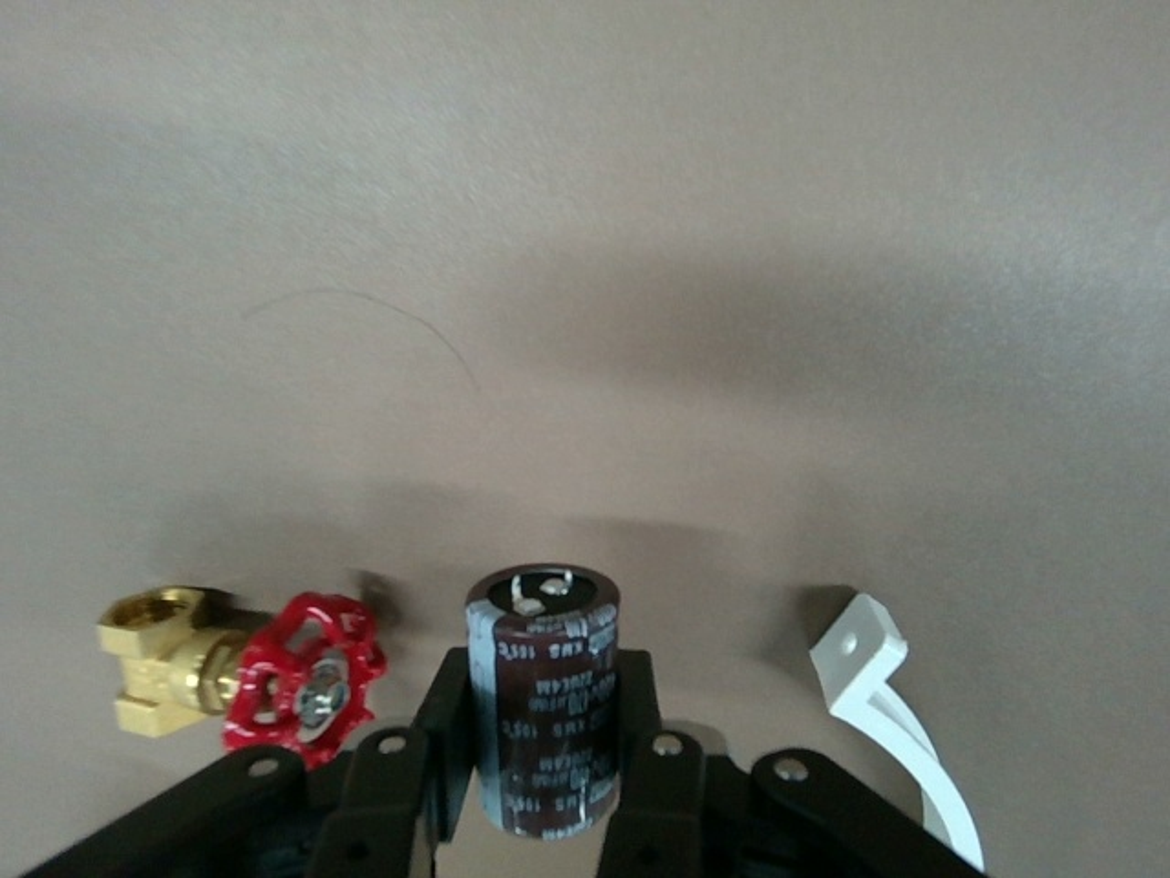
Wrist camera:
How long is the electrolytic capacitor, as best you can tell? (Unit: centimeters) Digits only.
5.2
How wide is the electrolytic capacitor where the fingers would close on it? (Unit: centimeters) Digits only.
2.7
